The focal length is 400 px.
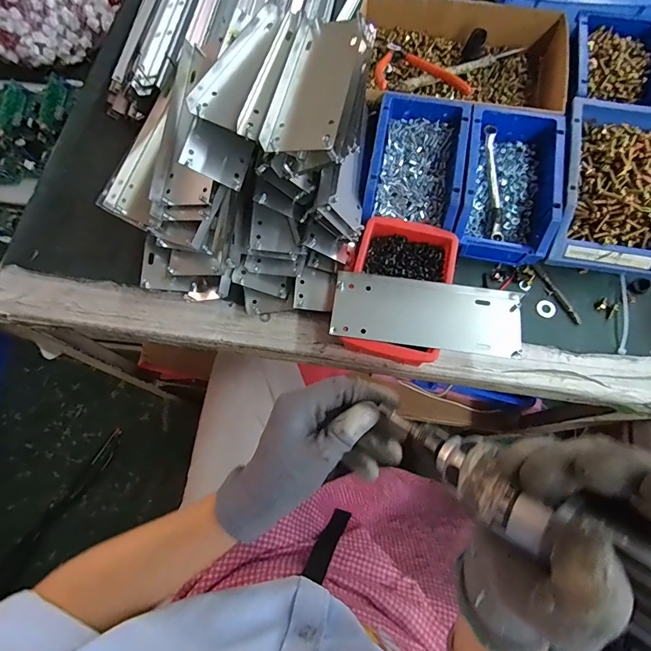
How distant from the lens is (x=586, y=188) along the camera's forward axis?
42.9 cm

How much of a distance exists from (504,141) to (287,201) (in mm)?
274

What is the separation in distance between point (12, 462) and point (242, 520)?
1.223 meters

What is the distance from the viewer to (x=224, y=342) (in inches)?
17.26

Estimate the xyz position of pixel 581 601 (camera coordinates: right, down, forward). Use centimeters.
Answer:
(10.0, 10.8, 15.7)

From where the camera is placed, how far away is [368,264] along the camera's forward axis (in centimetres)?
42.9

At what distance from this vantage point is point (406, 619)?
1.512 feet

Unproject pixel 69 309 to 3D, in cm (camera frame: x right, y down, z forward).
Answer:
(-29.0, -1.8, 45.4)

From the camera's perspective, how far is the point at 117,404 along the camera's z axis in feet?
3.902

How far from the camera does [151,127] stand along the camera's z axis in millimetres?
429

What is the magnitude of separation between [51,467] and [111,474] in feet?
0.576

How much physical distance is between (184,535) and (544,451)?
0.260m

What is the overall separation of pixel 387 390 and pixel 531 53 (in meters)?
0.534

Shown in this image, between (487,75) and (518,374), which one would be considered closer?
(518,374)

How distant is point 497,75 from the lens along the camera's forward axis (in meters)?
0.545

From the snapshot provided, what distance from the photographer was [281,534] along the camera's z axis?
1.622ft

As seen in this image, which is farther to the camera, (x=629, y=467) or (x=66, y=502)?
(x=66, y=502)

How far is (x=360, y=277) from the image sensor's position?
40.4 centimetres

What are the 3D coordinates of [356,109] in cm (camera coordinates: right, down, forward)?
(2.9, -20.4, 37.7)

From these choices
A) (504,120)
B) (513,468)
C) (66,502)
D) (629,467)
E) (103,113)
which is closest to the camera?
(629,467)

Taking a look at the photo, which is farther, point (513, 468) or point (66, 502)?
point (66, 502)

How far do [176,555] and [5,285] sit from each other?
0.377 metres

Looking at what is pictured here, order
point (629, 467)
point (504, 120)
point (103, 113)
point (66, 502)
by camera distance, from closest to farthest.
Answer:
1. point (629, 467)
2. point (504, 120)
3. point (103, 113)
4. point (66, 502)
